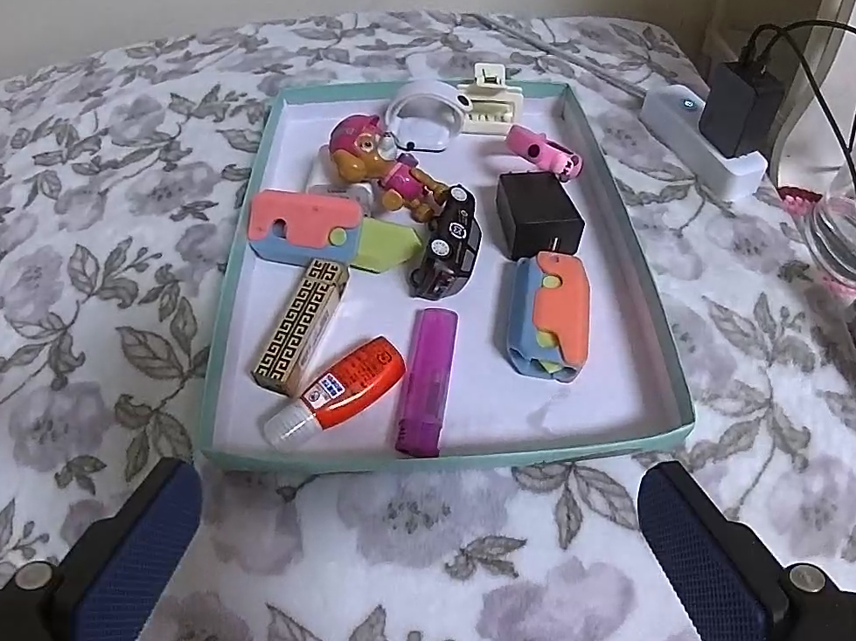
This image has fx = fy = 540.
To get to the black charger seen at <538, 216>, what vertical direction in the photo does the purple lighter seen at <428, 382> need to move in?
up
relative to the black plug seen at <721, 128>, is the black toy car seen at <450, 242> left or right in the picture?
left
In terms of the image's left and right, which way does the black plug seen at <721, 128> go to reach the purple lighter seen at <428, 382>?
left
To end up at the teal-rimmed tray seen at <634, 251>, should the patterned gold box seen at <302, 325> be nudged left or right?
right
